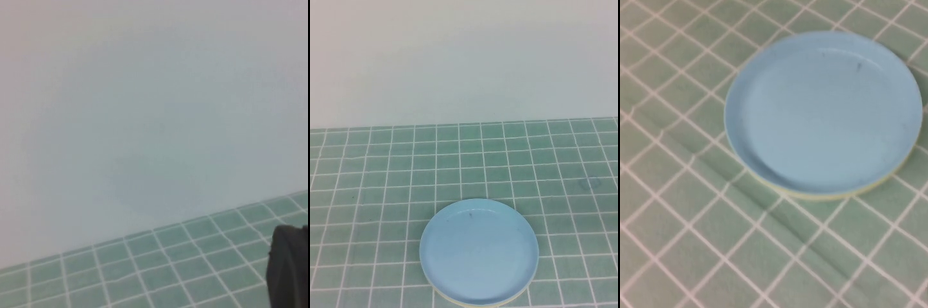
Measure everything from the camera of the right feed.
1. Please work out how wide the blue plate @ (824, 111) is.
191 mm
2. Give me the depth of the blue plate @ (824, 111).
398 mm
